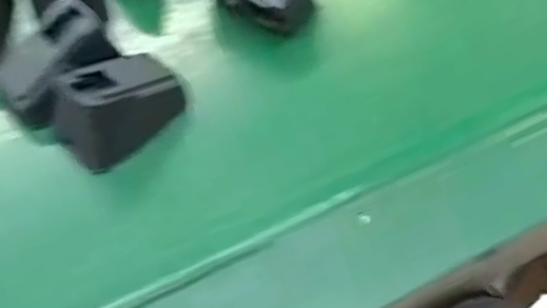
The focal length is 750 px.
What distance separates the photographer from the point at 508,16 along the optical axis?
124.9 cm

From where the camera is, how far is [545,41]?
1.241m

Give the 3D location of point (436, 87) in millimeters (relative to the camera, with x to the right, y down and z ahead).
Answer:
(295, -122, 1341)

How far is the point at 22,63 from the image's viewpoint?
0.395 meters

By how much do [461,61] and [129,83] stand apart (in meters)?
1.015

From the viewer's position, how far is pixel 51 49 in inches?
15.84

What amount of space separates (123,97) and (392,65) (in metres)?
0.999

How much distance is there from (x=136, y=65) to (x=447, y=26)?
992 mm

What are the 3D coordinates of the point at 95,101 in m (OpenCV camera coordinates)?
(-0.088, -0.026, 0.374)

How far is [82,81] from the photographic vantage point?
37.5 centimetres

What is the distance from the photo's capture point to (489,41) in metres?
1.278

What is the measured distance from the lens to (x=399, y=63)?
133.1 cm

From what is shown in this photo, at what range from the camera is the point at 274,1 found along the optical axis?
0.423 m

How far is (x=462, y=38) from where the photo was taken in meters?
1.302

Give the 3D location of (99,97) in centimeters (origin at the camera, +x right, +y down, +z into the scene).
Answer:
(-8.7, -2.9, 37.6)
